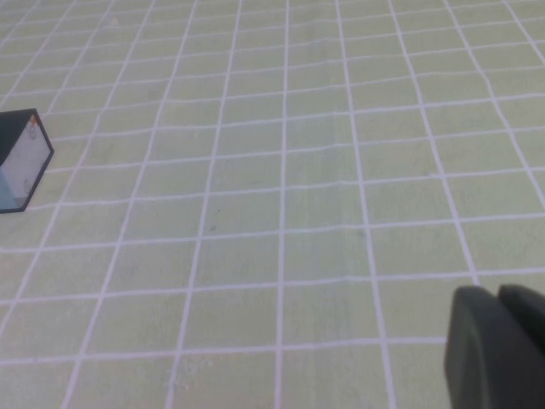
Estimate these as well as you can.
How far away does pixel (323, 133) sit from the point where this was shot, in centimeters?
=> Close to 40.9 cm.
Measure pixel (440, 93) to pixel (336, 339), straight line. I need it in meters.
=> ~0.231 m
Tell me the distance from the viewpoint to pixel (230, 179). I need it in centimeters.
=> The depth is 39.0 cm.
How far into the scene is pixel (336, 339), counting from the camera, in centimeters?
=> That's 28.0 cm.
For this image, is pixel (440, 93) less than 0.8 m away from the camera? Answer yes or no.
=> yes
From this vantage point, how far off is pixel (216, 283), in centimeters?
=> It's roughly 31.9 cm from the lens.
